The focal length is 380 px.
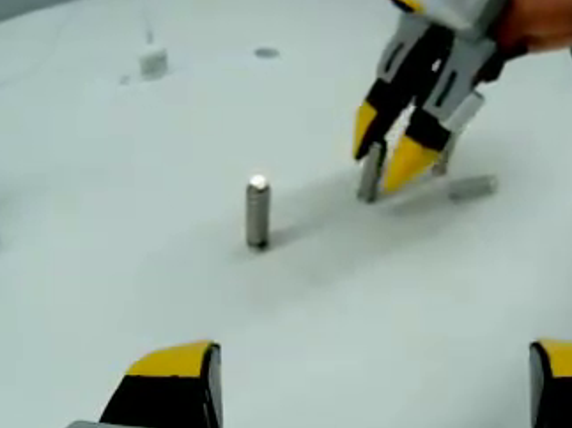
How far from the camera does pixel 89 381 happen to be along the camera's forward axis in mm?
187

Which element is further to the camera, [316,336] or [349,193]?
[349,193]

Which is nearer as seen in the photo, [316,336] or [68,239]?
[316,336]

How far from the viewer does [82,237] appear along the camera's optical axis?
25.9 cm

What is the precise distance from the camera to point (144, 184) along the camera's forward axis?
0.304 m

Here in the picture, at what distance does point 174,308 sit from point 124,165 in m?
0.155

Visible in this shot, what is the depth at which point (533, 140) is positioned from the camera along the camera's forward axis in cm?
39.7

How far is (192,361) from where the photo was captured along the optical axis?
0.101 m

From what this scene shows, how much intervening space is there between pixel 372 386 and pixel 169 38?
0.567 meters

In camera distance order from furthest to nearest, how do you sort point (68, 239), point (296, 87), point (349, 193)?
point (296, 87) > point (349, 193) > point (68, 239)

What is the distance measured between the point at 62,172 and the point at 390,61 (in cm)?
30.4

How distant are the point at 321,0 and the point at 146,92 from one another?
561mm

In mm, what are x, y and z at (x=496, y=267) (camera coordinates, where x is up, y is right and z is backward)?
(-46, 160, -256)

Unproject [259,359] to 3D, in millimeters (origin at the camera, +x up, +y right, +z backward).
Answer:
(-85, -18, -208)

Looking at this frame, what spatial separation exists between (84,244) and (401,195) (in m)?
0.263

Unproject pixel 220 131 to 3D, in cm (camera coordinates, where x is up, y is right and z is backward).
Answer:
(7.9, -6.7, -36.3)

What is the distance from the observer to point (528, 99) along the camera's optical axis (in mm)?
490

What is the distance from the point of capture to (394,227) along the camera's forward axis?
0.286 m

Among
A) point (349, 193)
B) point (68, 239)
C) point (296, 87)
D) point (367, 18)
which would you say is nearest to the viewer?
point (68, 239)

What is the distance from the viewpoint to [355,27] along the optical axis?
25.39 inches

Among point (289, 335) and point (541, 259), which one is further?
point (541, 259)

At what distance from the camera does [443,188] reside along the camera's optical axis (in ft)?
1.055

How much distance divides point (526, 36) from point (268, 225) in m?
0.223
